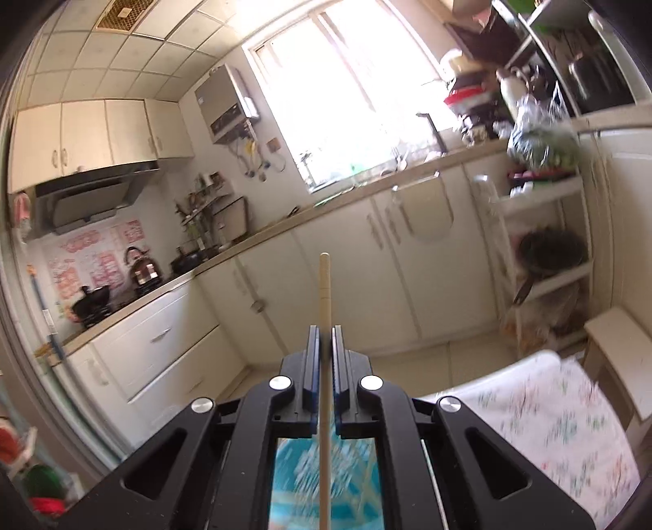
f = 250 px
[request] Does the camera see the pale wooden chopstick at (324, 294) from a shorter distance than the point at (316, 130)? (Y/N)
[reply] Y
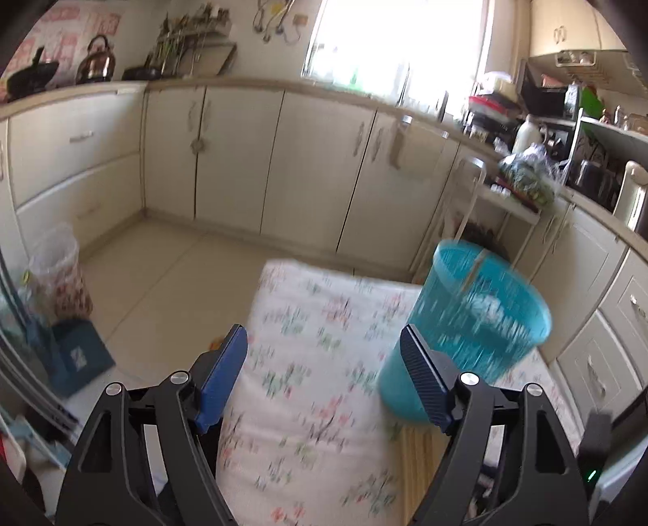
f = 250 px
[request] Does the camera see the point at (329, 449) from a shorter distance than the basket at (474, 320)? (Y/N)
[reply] N
